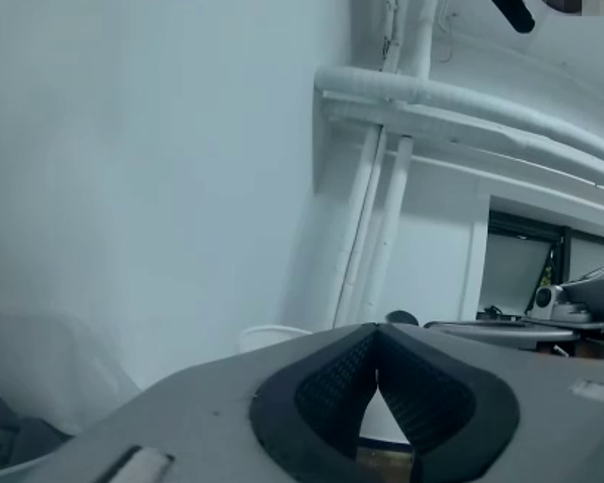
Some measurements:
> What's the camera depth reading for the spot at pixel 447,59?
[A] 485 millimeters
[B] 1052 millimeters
[B]
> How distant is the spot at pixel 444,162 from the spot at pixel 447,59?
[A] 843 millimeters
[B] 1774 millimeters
[A]
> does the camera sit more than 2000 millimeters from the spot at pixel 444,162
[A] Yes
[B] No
[B]
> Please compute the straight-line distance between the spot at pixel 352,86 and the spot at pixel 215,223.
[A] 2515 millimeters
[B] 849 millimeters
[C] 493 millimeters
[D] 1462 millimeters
[B]
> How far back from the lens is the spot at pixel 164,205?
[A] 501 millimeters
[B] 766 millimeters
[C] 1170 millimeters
[A]
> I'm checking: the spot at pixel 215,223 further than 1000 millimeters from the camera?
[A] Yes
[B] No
[B]
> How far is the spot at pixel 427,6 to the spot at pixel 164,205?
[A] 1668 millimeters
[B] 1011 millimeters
[A]
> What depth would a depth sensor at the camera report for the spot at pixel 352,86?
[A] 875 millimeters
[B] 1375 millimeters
[A]
